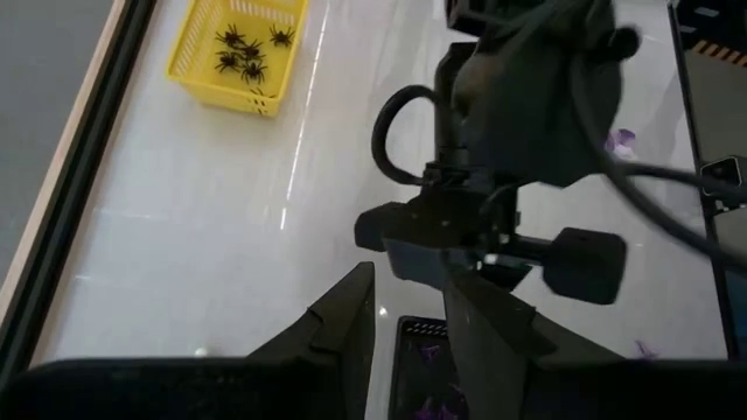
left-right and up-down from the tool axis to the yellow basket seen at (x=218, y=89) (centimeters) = left by 16.5 and up by 4.5
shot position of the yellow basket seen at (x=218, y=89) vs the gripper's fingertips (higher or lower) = higher
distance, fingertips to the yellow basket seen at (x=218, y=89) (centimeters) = 33.4
